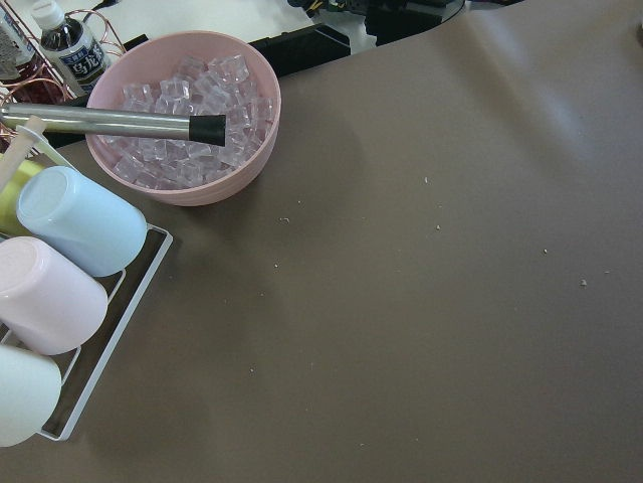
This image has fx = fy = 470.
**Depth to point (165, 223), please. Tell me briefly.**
It's about 21in away.

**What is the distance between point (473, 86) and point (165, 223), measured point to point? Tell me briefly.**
I get 16in.

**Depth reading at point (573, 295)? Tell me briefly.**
19in, roughly.

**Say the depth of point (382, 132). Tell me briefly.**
Approximately 22in.

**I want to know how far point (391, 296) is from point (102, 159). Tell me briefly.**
My estimate is 13in.

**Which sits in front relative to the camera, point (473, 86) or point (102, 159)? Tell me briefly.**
The nearer one is point (102, 159).

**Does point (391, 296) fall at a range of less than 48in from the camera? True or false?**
true

